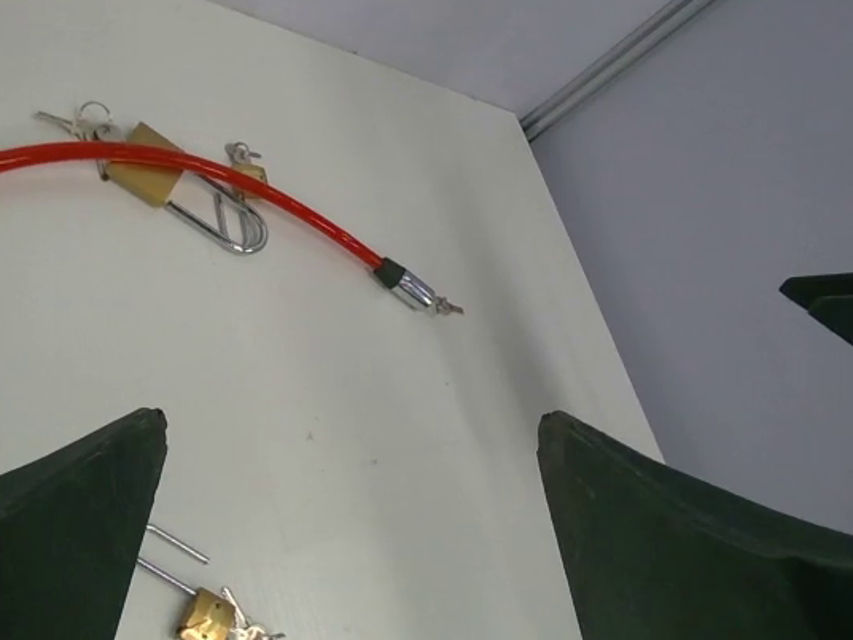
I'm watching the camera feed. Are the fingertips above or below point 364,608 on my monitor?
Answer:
above
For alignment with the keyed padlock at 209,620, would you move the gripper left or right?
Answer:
left
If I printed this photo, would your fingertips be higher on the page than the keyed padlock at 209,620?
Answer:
yes
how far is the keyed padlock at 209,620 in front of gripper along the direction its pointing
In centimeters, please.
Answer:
2.3
